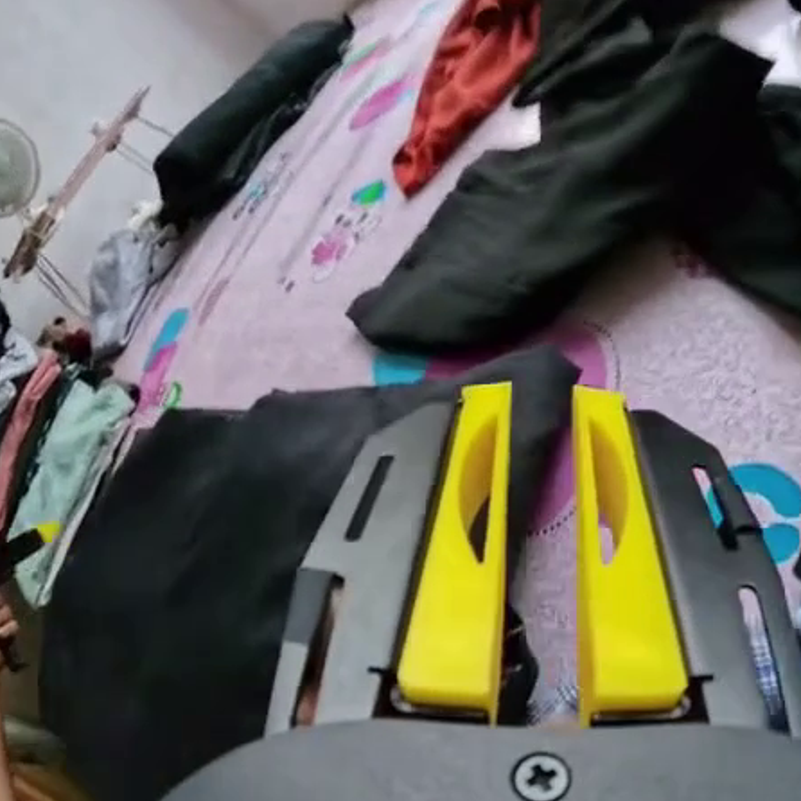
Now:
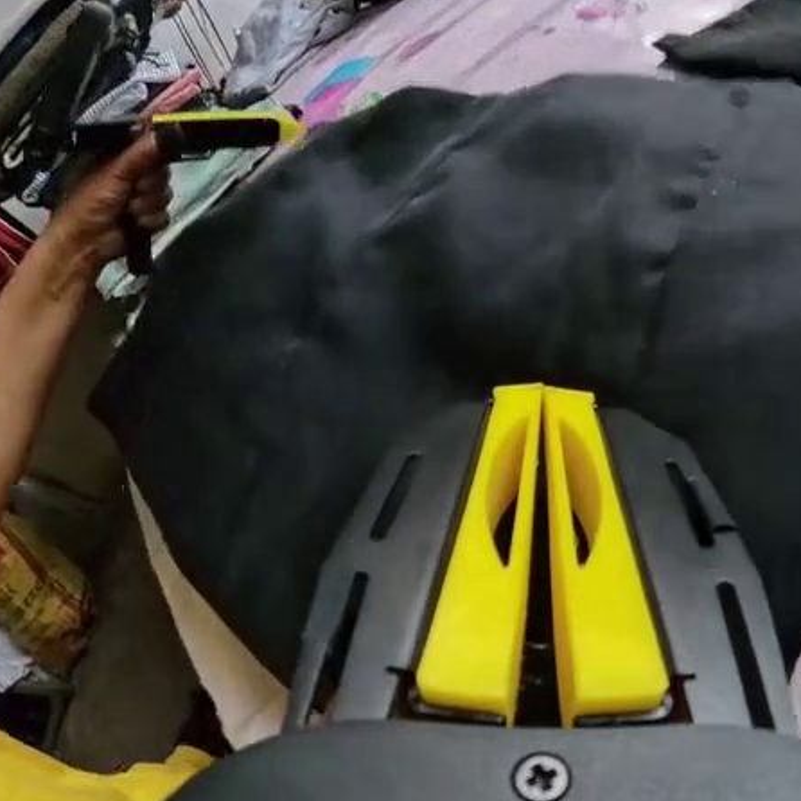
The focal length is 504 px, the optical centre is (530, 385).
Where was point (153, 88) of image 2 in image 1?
[19, 382]
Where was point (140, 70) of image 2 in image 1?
[3, 368]
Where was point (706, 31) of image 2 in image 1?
[393, 275]
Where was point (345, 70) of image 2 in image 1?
[171, 325]
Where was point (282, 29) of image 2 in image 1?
[124, 270]
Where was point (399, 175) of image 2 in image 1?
[178, 527]
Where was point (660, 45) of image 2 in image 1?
[351, 318]
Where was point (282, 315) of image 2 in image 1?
[133, 678]
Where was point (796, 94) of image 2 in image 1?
[421, 410]
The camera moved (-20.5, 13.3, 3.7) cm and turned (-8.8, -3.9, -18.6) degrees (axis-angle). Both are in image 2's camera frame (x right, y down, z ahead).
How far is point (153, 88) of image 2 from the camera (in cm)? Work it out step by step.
Same point in image 1: (19, 382)
Lens distortion: too large to triangulate
Depth by eye: about 75.5 cm
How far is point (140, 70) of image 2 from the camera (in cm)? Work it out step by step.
Same point in image 1: (3, 368)
Lens distortion: too large to triangulate
Depth by eye: about 72.1 cm
